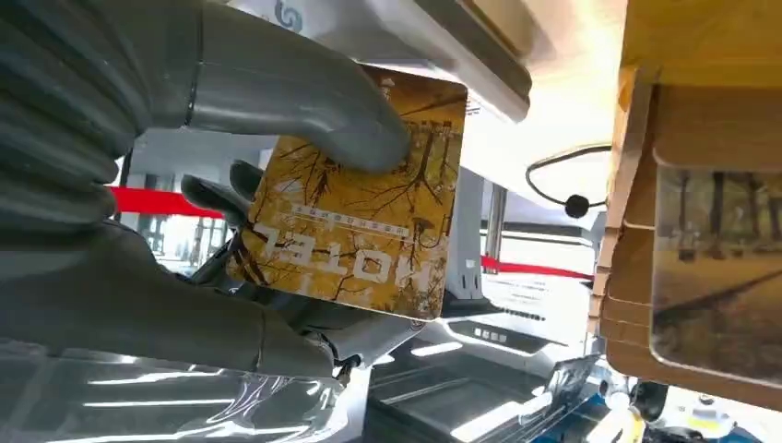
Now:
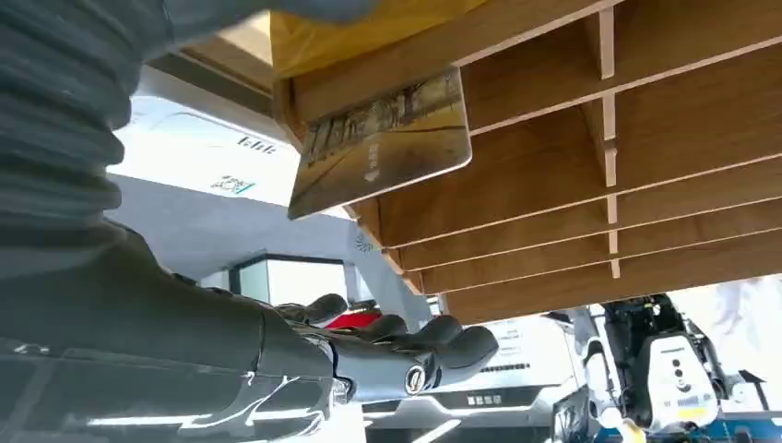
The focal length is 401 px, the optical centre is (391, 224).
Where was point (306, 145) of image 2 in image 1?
[667, 209]
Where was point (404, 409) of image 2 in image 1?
hidden
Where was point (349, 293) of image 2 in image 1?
hidden
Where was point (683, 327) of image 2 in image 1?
hidden
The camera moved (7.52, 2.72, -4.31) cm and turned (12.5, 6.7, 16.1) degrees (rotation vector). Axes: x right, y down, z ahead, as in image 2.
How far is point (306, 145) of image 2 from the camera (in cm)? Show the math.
In image 1: (667, 209)
Lens distortion: small
With the camera's turn undone = (667, 209) rotated by (-12.5, -6.7, -16.1) degrees = (600, 229)
Disparity in x = 600 - 306 = 294 px
Pixels from centre = 600 - 391 = 209 px
Depth = (focal length * move right - pixels from centre * move ahead) / disparity = (401 * 7.52 - 209 * (-4.31)) / 294 = (3015.52 - (-900.79)) / 294 = 3916.31 / 294 = 13.3 cm
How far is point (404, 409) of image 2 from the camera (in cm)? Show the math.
In image 1: hidden, so can't triangulate
Depth by eye: about 825.2 cm
